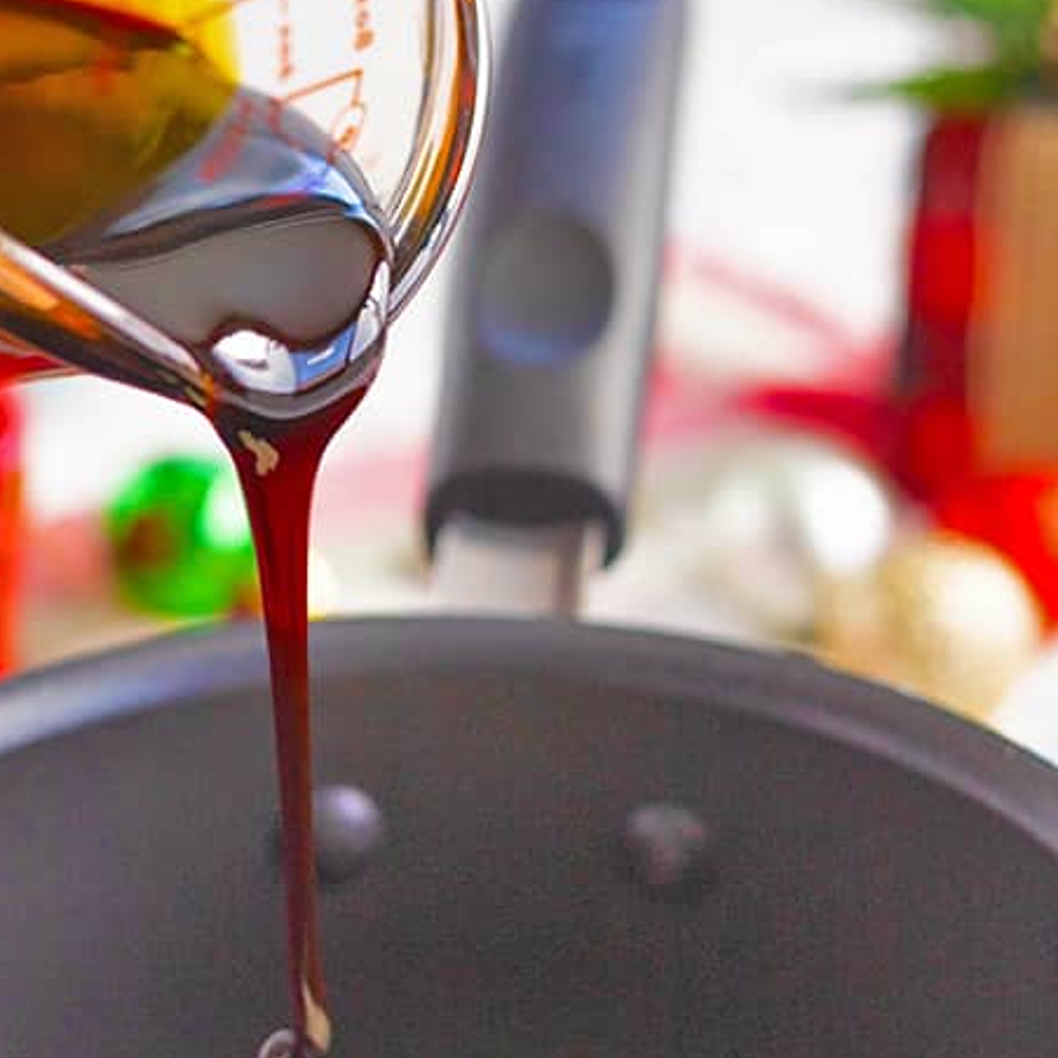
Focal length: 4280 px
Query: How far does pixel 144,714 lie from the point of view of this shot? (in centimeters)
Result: ~50.3 cm
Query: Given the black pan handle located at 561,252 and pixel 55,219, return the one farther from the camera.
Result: the black pan handle located at 561,252
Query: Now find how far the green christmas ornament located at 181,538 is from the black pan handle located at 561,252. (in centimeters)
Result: ~9.3 cm
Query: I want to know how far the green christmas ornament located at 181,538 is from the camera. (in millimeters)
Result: ~669 mm
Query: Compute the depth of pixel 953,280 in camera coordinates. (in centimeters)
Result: ~72.1 cm
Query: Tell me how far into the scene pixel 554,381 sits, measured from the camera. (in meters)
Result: ~0.589 m
